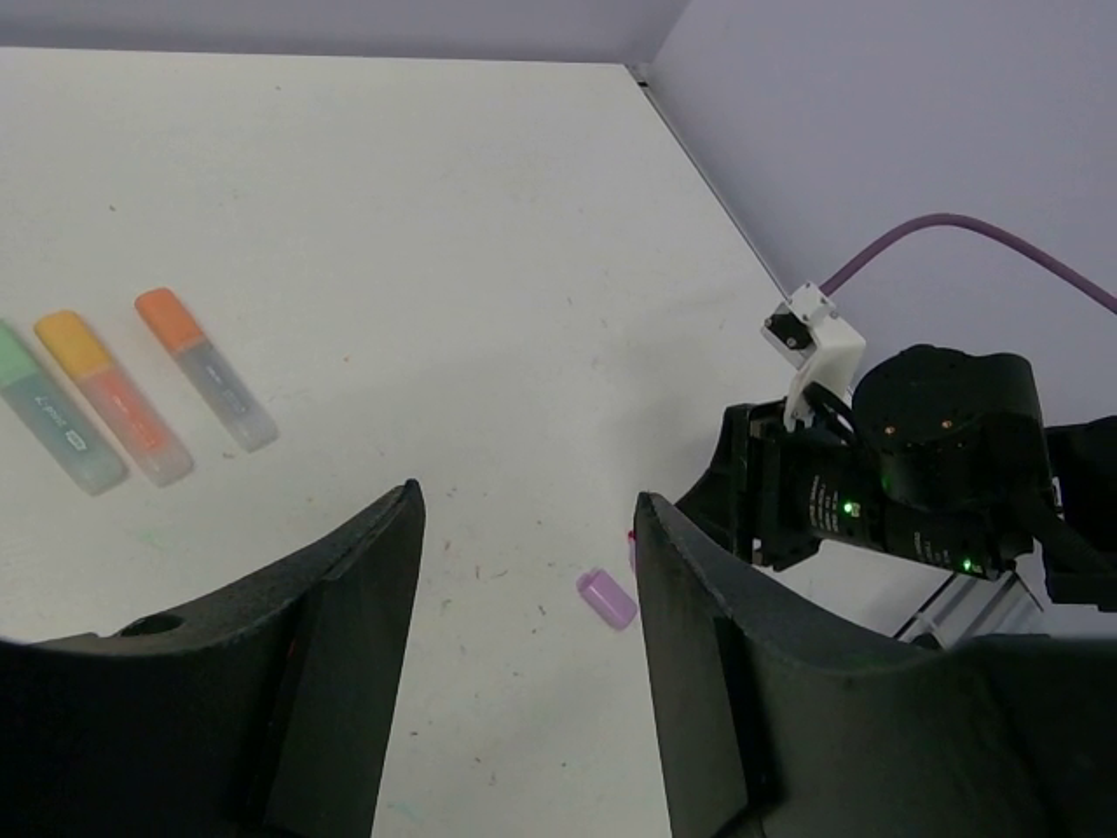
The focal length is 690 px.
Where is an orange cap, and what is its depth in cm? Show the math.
Position in the image: (161, 309)
Edge pixels: (146, 292), (189, 345)
Span in pixels = sqrt((189 - 146)^2 + (345 - 292)^2) = 68 px
Physical span: about 4.3 cm
Distance = focal length * physical span / span in pixels = 690 * 4.3 / 68 = 43.6 cm
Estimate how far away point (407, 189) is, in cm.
58.2
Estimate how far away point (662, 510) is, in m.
0.130
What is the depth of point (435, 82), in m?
0.661
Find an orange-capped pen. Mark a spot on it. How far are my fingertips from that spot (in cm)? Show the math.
Where the fingertips would meet: at (528, 504), depth: about 14.9 cm
Orange-capped pen: at (63, 332), depth: about 39.0 cm
Ahead = object depth - fingertip depth = 39.0 - 14.9 = 24.1 cm
Right of the fingertips: about -27.8 cm
Down from the fingertips: about -7.0 cm
Distance = sqrt(ahead^2 + right^2 + down^2) = sqrt(24.1^2 + (-27.8)^2 + (-7.0)^2) = 37.5 cm
